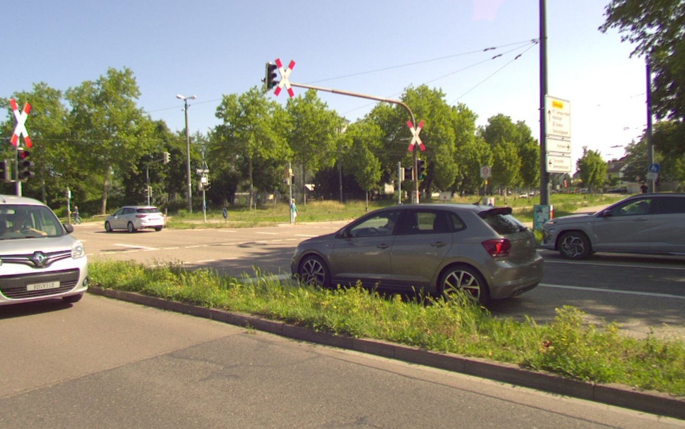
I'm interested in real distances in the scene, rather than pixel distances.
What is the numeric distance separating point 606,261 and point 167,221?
20.7 meters

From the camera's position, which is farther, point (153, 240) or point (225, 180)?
point (225, 180)

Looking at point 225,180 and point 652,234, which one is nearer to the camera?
point 652,234

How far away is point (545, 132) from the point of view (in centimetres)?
1815

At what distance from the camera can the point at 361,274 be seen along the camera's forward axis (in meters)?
7.67

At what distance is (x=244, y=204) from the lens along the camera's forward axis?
6287cm

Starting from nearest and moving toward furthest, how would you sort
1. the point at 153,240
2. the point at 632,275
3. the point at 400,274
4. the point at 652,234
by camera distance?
1. the point at 400,274
2. the point at 632,275
3. the point at 652,234
4. the point at 153,240

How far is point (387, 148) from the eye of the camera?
70949 mm

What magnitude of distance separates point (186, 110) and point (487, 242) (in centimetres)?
4642

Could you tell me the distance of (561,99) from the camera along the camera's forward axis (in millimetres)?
18407

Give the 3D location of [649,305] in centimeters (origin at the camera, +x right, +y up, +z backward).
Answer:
(405, -116, -700)

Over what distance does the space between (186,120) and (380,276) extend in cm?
4507

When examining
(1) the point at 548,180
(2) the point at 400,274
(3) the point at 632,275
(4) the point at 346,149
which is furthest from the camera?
(4) the point at 346,149

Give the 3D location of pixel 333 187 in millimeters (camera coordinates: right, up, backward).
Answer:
(-1567, 3912, -74803)

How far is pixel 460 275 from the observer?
22.7 feet

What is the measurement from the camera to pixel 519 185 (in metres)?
79.7

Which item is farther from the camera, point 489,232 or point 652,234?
point 652,234

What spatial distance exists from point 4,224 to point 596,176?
80.9 metres

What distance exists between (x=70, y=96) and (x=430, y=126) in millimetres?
42348

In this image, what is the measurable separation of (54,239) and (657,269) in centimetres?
1150

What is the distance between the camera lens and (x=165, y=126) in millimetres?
55129

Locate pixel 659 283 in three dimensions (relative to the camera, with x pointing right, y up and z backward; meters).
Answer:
(5.31, -1.11, -8.89)

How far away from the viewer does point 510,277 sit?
643cm
